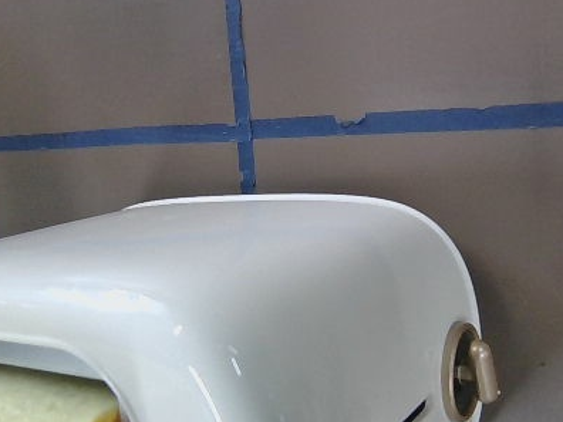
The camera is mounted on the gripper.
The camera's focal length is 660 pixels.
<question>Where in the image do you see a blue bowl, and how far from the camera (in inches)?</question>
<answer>I can't see the blue bowl here.</answer>
